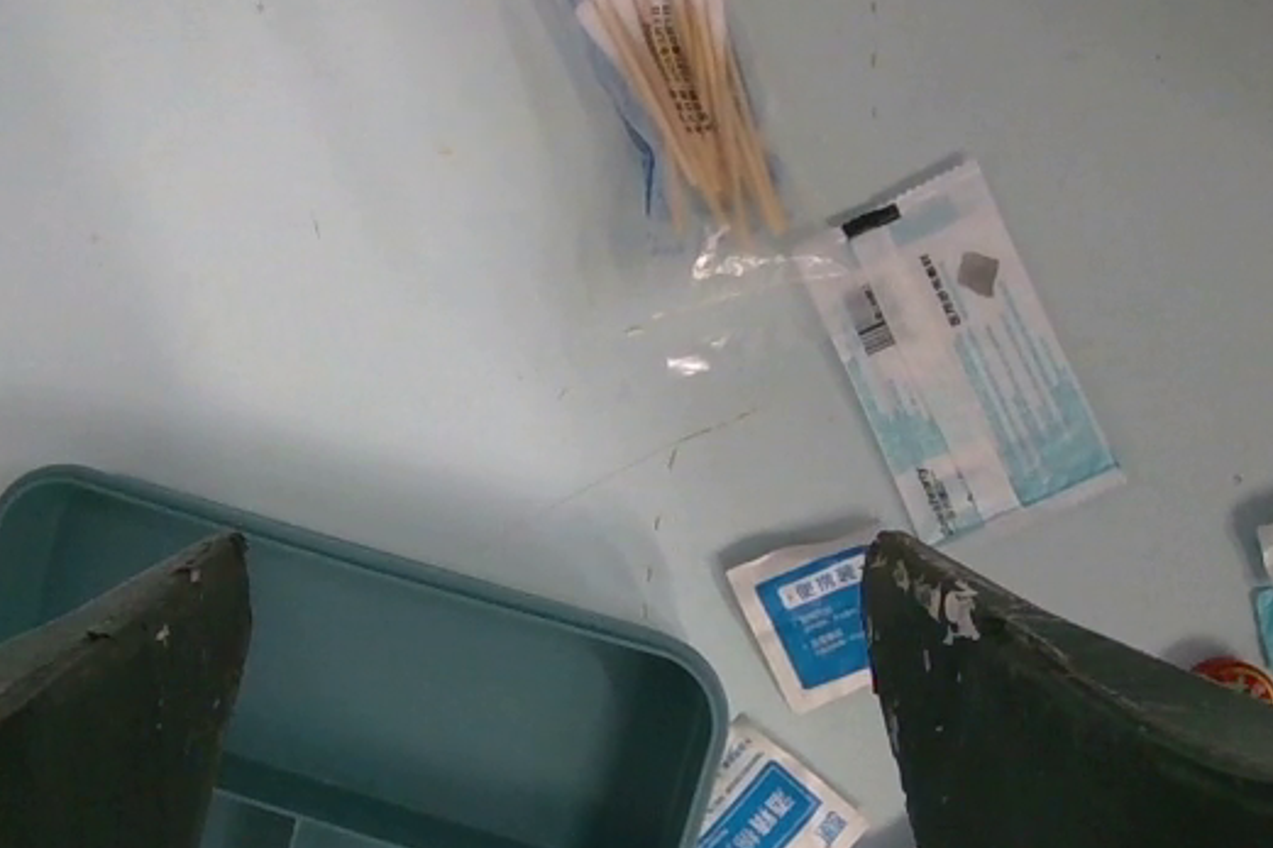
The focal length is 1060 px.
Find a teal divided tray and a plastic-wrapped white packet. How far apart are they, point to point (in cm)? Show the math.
Teal divided tray: at (465, 778), depth ~ 31.5 cm
Plastic-wrapped white packet: at (795, 585), depth ~ 30.6 cm
Difference across the image ~ 11.4 cm
Depth difference = 31.5 - 30.6 = 0.9 cm
Straight-line distance = sqrt(difference across the image**2 + depth difference**2) = sqrt(11.4**2 + 0.9**2) = 11.4 cm
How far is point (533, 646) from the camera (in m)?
0.31
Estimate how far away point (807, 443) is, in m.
0.31
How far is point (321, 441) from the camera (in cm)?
31.8
